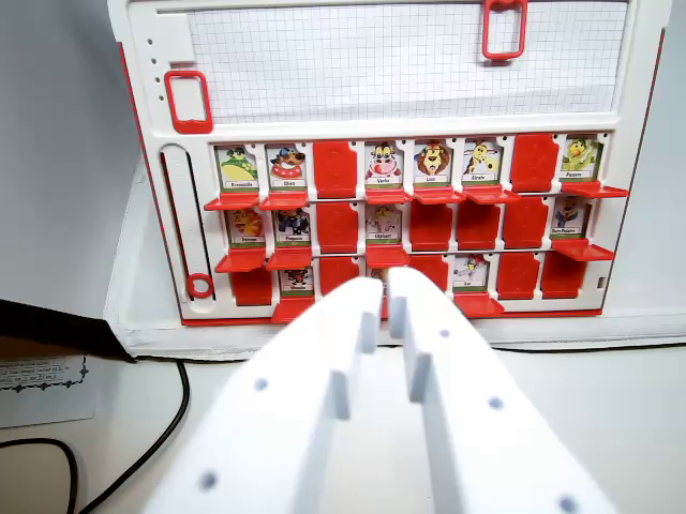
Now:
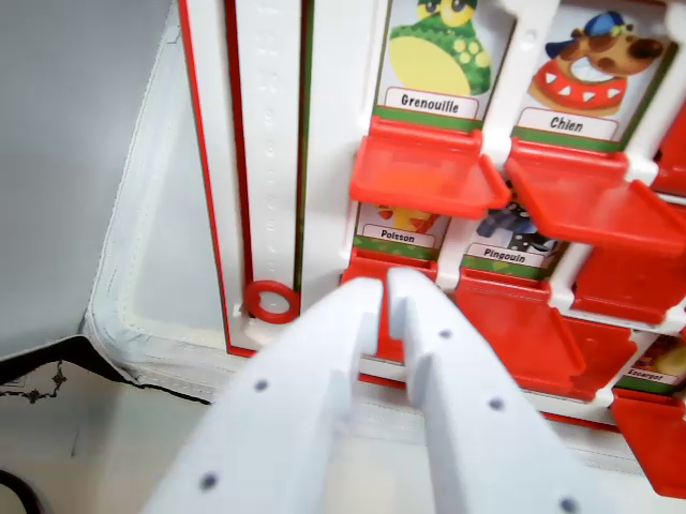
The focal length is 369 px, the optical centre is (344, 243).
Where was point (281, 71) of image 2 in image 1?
[185, 182]
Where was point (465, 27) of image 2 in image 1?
[243, 159]
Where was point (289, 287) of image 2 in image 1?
[206, 274]
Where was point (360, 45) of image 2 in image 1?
[209, 170]
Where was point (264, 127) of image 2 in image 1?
[182, 202]
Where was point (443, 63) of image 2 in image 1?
[241, 171]
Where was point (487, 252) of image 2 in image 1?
[286, 238]
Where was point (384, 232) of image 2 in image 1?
[243, 239]
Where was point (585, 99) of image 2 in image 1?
[290, 174]
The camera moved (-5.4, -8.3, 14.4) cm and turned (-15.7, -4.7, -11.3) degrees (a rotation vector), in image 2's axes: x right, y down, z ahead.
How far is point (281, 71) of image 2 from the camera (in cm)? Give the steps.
Same point in image 1: (185, 182)
Lens distortion: small
Without the rotation = (185, 182) rotated by (15.7, 4.7, 11.3) degrees = (232, 44)
Shift in x = 232 - 281 = -49 px
Pixels from centre = 232 - 344 = -112 px
Depth = (focal length × move right - pixels from centre × move ahead) / shift = (369 × (-5.4) - (-112) × 14.4) / (-49) = (-1992.6 - (-1612.8)) / (-49) = -379.8 / (-49) = 7.8 cm
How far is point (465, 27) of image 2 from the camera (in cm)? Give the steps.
Same point in image 1: (243, 159)
Lens distortion: small
Without the rotation = (243, 159) rotated by (15.7, 4.7, 11.3) degrees = (296, 28)
Shift in x = 296 - 465 = -169 px
Pixels from centre = 296 - 344 = -48 px
Depth = (focal length × move right - pixels from centre × move ahead) / shift = (369 × (-5.4) - (-48) × 14.4) / (-169) = (-1992.6 - (-691.2)) / (-169) = -1301.4 / (-169) = 7.7 cm
